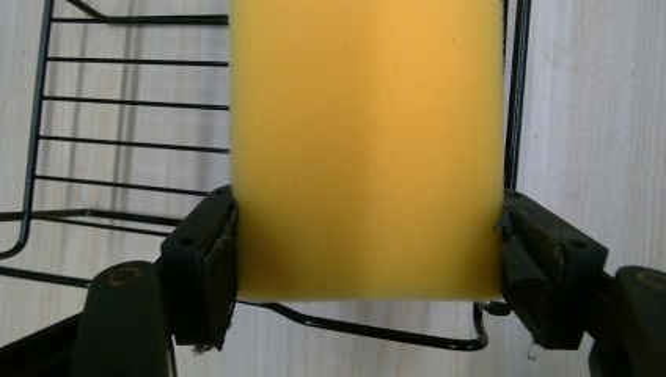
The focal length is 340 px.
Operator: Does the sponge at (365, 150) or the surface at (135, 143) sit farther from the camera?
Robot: the surface at (135, 143)
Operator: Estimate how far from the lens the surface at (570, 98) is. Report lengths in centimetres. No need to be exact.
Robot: approximately 15 cm
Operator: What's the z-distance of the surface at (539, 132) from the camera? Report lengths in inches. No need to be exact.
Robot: approximately 6 in
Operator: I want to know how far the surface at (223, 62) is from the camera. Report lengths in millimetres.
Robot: approximately 178 mm
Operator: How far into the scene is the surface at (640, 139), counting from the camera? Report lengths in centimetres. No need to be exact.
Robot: approximately 14 cm
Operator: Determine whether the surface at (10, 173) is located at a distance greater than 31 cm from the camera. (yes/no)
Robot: no
